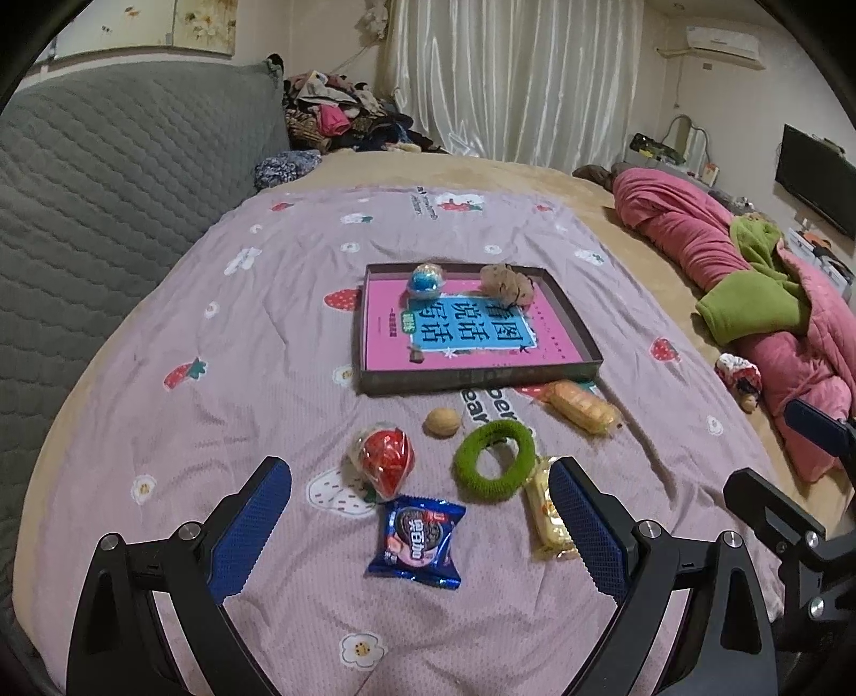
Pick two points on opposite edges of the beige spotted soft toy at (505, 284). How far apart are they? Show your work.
Physical span ~ 9.1 cm
Edges: (480, 270), (533, 301)
Span in the image = sqrt((533 - 480)**2 + (301 - 270)**2) = 61 px
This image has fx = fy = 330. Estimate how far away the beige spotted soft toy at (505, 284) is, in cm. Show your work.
Distance from the camera = focal length * physical span / span in the image = 330 * 9.1 / 61 = 49.2 cm
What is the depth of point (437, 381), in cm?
36.8
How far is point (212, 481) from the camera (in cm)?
25.9
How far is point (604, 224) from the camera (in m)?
0.866
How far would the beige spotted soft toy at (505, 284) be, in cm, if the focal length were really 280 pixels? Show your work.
Distance from the camera = focal length * physical span / span in the image = 280 * 9.1 / 61 = 41.8 cm
